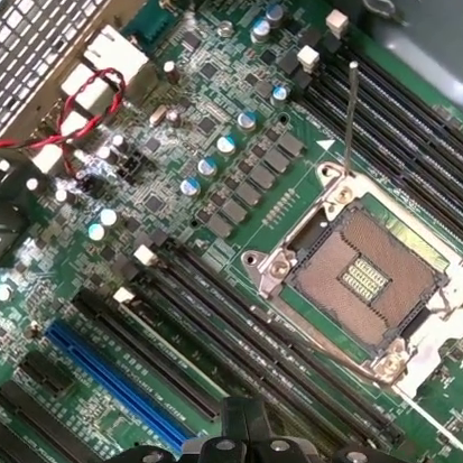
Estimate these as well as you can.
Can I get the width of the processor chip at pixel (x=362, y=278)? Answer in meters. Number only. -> 0.058
